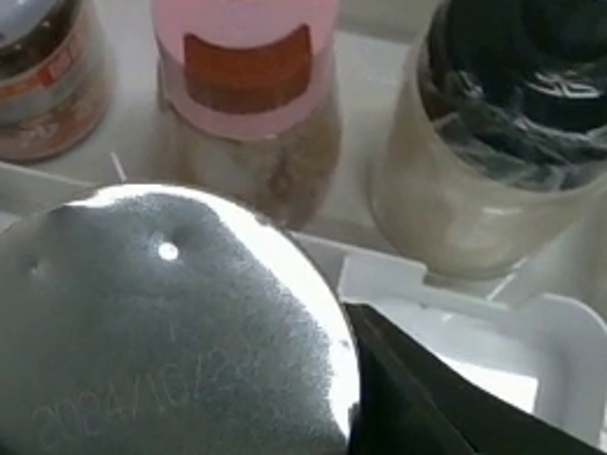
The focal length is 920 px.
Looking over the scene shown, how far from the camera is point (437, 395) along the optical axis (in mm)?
104

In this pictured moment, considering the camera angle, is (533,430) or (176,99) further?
(176,99)

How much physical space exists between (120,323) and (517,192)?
0.14 meters

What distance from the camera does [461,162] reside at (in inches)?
9.30

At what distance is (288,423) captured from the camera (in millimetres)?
116

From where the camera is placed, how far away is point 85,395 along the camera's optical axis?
0.12m

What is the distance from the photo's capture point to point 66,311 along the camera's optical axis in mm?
118

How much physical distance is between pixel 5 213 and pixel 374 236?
0.13 metres

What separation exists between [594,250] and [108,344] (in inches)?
9.17

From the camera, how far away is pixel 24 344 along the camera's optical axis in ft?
0.38

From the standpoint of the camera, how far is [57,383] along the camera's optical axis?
115 millimetres

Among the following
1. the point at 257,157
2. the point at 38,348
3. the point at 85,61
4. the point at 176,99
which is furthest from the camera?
the point at 85,61

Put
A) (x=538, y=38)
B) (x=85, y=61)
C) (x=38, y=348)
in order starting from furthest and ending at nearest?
1. (x=85, y=61)
2. (x=538, y=38)
3. (x=38, y=348)

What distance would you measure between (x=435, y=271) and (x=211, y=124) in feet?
0.34

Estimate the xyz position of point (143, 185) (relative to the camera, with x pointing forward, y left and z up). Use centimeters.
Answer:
(12.2, 2.2, 0.6)

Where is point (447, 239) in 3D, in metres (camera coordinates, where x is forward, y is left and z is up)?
(0.283, -0.042, -0.003)

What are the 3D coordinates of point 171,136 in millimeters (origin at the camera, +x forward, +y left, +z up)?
(282, 41, 28)

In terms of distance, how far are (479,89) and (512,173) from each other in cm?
2.4

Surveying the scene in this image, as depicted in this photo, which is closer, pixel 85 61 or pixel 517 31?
pixel 517 31

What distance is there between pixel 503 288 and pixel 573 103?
0.363ft

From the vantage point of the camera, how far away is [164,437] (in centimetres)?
11.4

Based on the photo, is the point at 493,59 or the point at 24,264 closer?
the point at 24,264

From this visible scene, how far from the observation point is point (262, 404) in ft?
0.38
